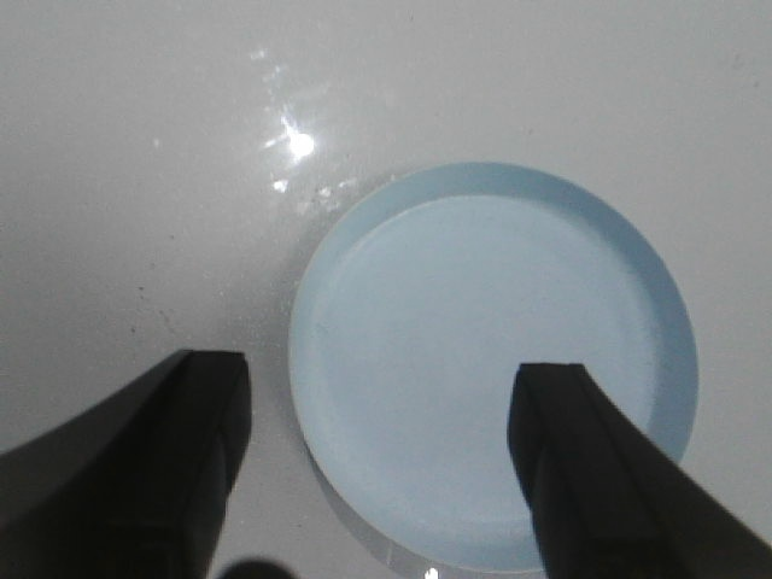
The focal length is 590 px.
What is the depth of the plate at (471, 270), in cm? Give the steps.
Physical size ≈ 18.9 cm
Opposite edges: (328, 478), (640, 236)
Size in the image = √((640 − 328)² + (478 − 236)²) = 395 px
Distance from the camera = focal length × physical size ÷ size in the image = 590 × 18.9 ÷ 395 = 28.2 cm
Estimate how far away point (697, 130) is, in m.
0.33
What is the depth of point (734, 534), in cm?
6.9
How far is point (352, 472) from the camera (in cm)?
26.7
